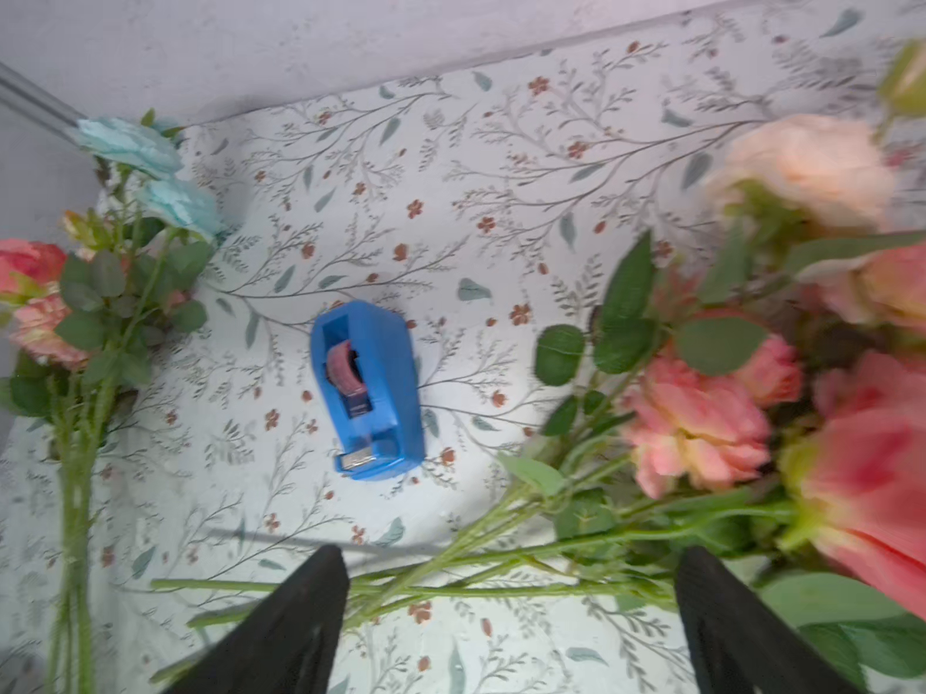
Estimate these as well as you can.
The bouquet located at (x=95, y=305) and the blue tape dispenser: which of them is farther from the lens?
The bouquet
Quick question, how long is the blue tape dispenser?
About 11.9 cm
